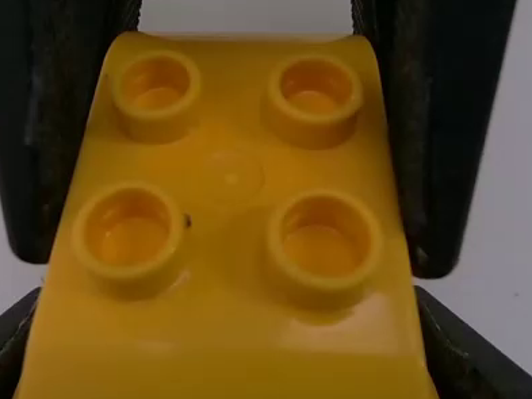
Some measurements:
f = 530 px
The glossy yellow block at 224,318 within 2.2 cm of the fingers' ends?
No.
